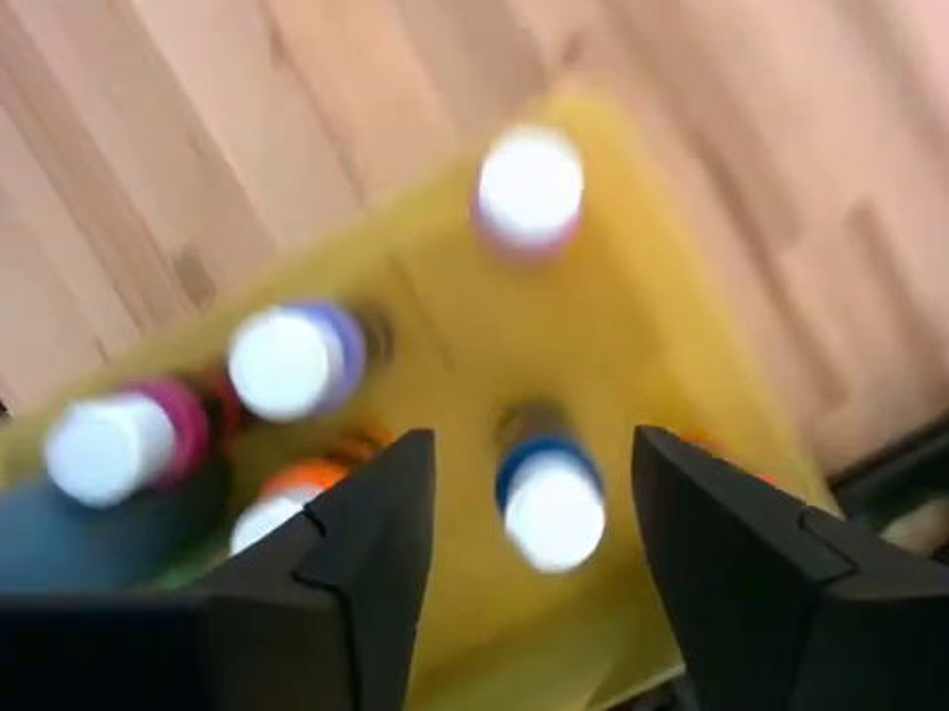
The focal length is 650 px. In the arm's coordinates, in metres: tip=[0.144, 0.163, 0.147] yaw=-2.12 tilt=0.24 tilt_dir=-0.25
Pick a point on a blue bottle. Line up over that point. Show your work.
Blue bottle: at (550, 506)
Going straight down, the gripper lands at: (540, 344)
Gap right in the picture ≈ 0.002 m
Gap up in the picture ≈ -0.033 m
Picture right, in the arm's axes = (cos(yaw), sin(yaw)) = (cos(-2.12), sin(-2.12)) = (-0.522, -0.853)
Picture up, in the arm's axes = (-sin(yaw), cos(yaw)) = (0.853, -0.522)
Move = gap right × picture right + gap up × picture up = 0.002 × (-0.522, -0.853) + (-0.033) × (0.853, -0.522) = (-0.029, 0.016) m
New position = tip + move = (0.144, 0.163) + (-0.029, 0.016) = (0.115, 0.179) m
Length of the move = √((-0.029)² + 0.016²) = 0.033 m
Already lined up (within 0.02 m)? 0.033 ≥ 0.02, so no
